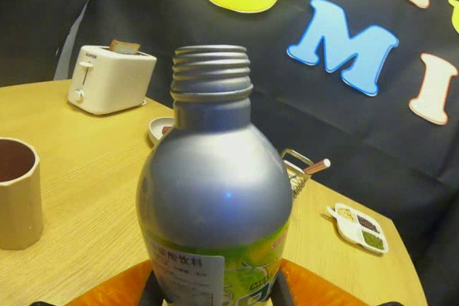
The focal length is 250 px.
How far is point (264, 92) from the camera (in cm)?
76.8
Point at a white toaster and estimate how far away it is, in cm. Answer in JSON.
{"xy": [108, 77], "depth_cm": 54.4}
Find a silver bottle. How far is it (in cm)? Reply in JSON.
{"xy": [214, 183], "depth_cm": 7.8}
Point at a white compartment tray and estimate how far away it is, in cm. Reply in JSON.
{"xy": [359, 228], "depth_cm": 47.2}
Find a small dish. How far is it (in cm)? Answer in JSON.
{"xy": [158, 126], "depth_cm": 60.3}
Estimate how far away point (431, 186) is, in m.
0.645
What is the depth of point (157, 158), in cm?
8.6
